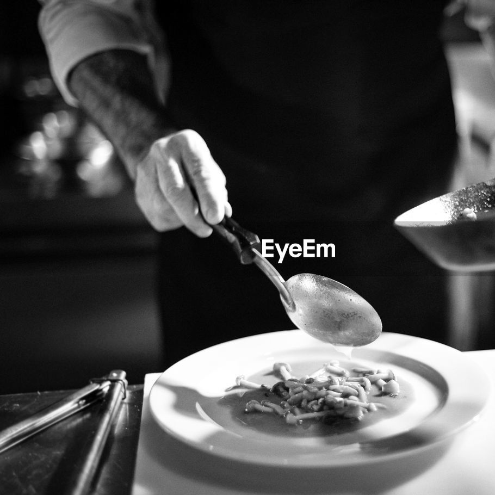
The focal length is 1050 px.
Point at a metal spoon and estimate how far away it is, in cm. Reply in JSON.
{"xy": [310, 296], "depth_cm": 92.8}
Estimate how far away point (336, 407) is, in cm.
81.8
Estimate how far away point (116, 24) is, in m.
1.110
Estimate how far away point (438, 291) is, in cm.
121.5
